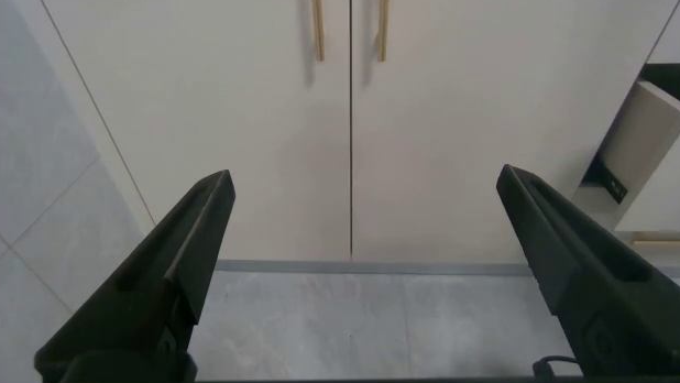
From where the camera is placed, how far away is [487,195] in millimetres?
630

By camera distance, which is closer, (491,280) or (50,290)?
(50,290)

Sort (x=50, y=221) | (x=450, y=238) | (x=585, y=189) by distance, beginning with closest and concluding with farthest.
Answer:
(x=50, y=221)
(x=585, y=189)
(x=450, y=238)

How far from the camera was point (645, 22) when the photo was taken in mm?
435

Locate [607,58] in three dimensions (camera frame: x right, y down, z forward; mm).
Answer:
(358, -177, 466)

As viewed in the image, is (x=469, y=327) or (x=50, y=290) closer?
(x=50, y=290)

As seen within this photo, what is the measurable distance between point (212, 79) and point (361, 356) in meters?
0.58

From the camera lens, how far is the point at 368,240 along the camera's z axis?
71.9 cm

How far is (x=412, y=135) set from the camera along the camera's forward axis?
0.56m

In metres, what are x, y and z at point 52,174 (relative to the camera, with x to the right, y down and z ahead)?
(-0.421, -0.025, 0.515)

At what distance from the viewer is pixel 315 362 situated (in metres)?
0.71

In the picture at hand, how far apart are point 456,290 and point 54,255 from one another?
77.1cm

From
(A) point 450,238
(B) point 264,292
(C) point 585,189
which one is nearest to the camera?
(C) point 585,189

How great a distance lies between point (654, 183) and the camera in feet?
1.50

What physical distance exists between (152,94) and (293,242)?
14.57 inches

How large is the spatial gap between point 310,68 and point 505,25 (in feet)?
0.85

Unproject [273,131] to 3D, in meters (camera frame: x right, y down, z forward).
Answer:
(-0.104, -0.094, 0.564)

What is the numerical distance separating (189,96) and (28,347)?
1.377 ft

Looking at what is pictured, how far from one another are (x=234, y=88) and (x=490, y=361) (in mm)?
695

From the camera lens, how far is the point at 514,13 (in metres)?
0.44

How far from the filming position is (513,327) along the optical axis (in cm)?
75.2

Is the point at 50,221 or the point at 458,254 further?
the point at 458,254

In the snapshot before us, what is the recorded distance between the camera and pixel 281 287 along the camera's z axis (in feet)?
2.75
